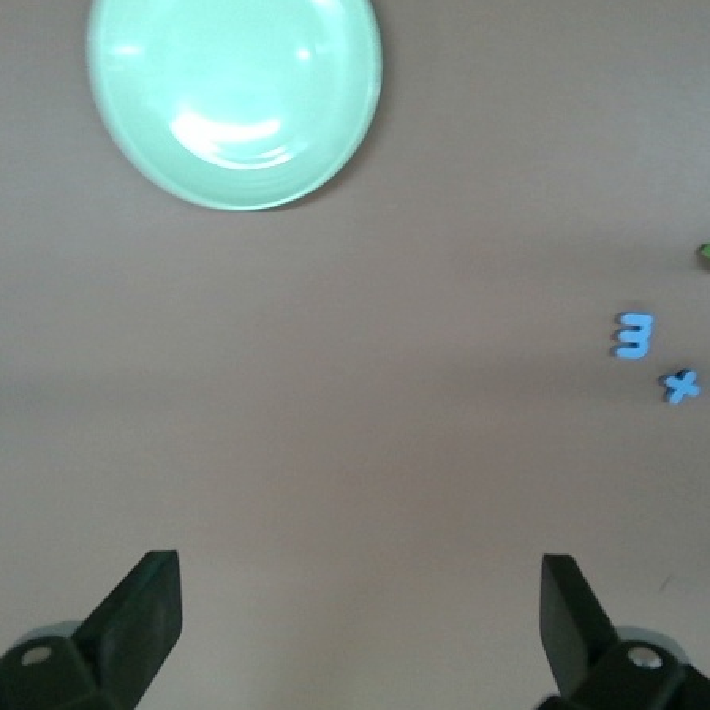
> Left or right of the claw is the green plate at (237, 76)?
Left
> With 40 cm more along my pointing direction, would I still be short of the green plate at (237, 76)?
No
